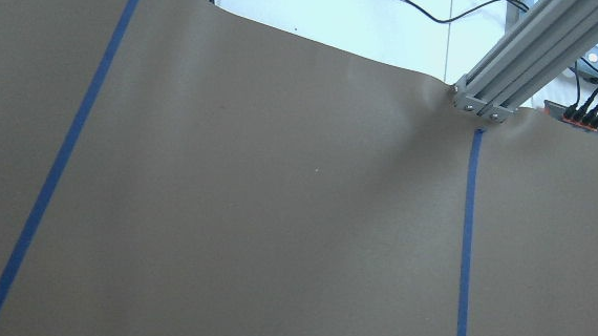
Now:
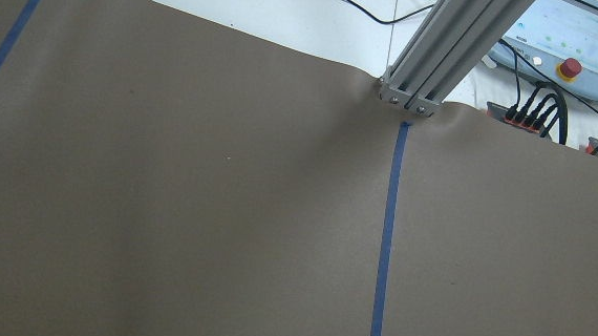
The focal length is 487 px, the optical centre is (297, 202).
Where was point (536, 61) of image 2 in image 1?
[592, 58]
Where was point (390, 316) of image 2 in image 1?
[474, 320]
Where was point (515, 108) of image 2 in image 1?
[574, 107]
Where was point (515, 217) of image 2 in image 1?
[586, 221]
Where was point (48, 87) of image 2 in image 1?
[146, 105]
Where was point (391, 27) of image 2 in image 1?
[448, 27]
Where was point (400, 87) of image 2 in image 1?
[476, 96]
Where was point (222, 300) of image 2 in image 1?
[320, 308]
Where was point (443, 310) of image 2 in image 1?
[522, 313]
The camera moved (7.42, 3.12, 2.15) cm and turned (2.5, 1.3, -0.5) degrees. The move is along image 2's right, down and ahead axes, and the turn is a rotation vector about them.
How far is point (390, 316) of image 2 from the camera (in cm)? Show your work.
Same point in image 1: (474, 320)
Lens distortion: small
Corrected for the turn = (474, 320) rotated by (-2.5, -1.3, 0.5) degrees = (462, 343)
Disparity in x = 462 - 390 = 72 px
Pixels from centre = 462 - 297 = 165 px
Depth = (focal length * move right - pixels from centre * move ahead) / disparity = (487 * 7.42 - 165 * 2.15) / 72 = (3613.54 - 354.75) / 72 = 3258.79 / 72 = 45.3 cm
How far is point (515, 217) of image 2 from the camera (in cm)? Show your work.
Same point in image 1: (586, 221)
Lens distortion: small
Corrected for the turn = (586, 221) rotated by (-2.5, -1.3, 0.5) degrees = (572, 244)
Disparity in x = 572 - 515 = 57 px
Pixels from centre = 572 - 297 = 275 px
Depth = (focal length * move right - pixels from centre * move ahead) / disparity = (487 * 7.42 - 275 * 2.15) / 57 = (3613.54 - 591.25) / 57 = 3022.29 / 57 = 53.0 cm
